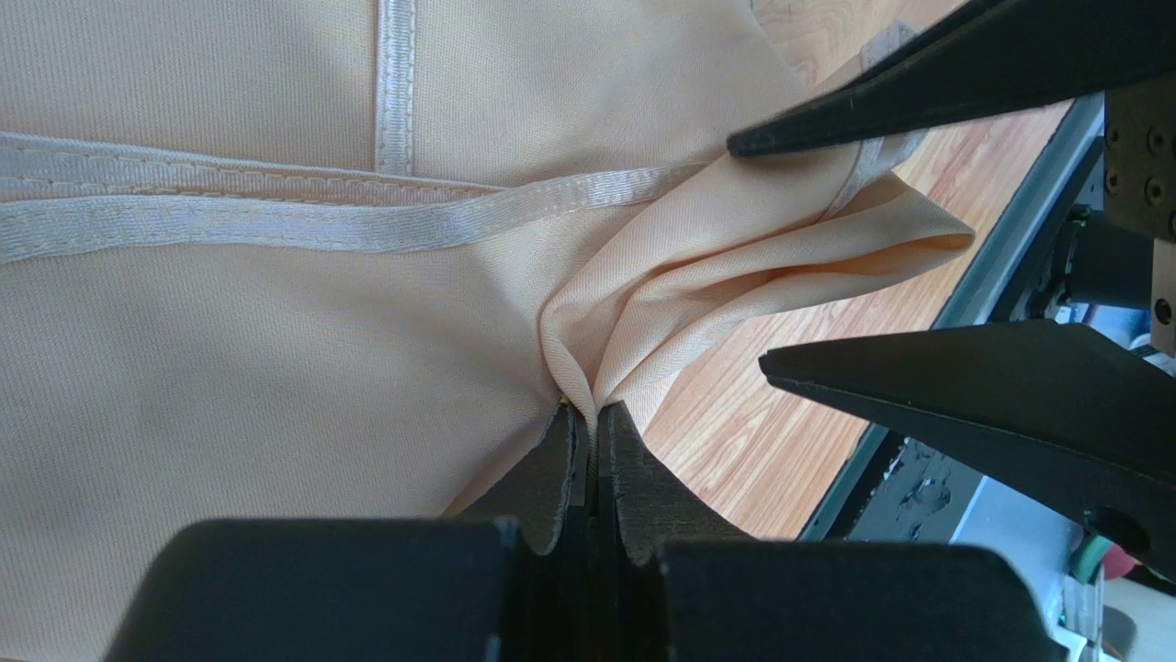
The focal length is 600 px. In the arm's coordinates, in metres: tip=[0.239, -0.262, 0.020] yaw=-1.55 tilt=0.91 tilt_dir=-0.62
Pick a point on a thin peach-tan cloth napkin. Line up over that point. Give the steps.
Thin peach-tan cloth napkin: at (249, 359)
Spot straight below the gripper: (553, 395)
Gap right in the picture ~ -0.072 m
Gap up in the picture ~ 0.020 m
Picture right, in the arm's axes = (cos(yaw), sin(yaw)) = (cos(-1.55), sin(-1.55)) = (0.021, -1.000)
Picture up, in the arm's axes = (-sin(yaw), cos(yaw)) = (1.000, 0.021)
Move = gap right * picture right + gap up * picture up = -0.072 * (0.021, -1.000) + 0.020 * (1.000, 0.021) = (0.018, 0.072) m
New position = tip + move = (0.239, -0.262) + (0.018, 0.072) = (0.257, -0.190) m
Length of the move = sqrt(0.018**2 + 0.072**2) = 0.074 m
Lined up to begin with (within 0.02 m)? 0.074 >= 0.02, so no
